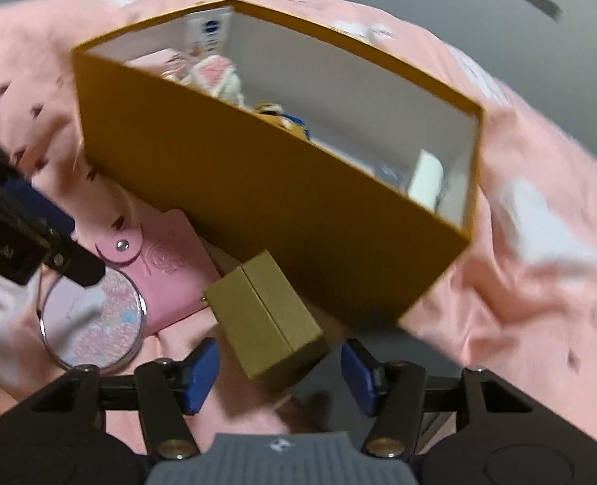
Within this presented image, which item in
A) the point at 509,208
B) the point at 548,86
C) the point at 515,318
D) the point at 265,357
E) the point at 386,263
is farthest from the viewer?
the point at 548,86

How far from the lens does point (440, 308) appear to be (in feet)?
0.772

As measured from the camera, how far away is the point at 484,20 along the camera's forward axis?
60.90 inches

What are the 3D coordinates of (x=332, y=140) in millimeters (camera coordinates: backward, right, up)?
(-387, 39, 115)

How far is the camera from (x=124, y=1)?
520mm

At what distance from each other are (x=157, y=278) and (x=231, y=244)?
0.059 metres

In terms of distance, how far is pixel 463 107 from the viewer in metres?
0.310

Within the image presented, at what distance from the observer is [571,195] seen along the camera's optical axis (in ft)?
1.063

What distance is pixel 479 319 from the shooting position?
232 millimetres

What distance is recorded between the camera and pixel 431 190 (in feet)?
0.929

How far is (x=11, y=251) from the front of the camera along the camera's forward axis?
0.094 meters

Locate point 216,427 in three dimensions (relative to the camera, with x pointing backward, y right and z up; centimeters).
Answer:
(-18.4, -4.7, -10.7)

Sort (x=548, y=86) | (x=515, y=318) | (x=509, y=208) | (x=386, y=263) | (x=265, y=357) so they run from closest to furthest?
(x=265, y=357), (x=386, y=263), (x=515, y=318), (x=509, y=208), (x=548, y=86)

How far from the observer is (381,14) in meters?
0.814

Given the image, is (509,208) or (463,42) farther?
(463,42)

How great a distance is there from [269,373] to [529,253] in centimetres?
23.3

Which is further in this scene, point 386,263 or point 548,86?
point 548,86

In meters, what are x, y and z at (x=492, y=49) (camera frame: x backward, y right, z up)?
(-1.626, 1.136, 1.135)

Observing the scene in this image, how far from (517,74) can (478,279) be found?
206.5 centimetres

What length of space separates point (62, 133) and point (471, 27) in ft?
7.083

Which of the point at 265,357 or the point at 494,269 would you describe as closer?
the point at 265,357

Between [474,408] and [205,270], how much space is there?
0.660 ft

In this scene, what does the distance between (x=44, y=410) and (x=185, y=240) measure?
0.630 feet
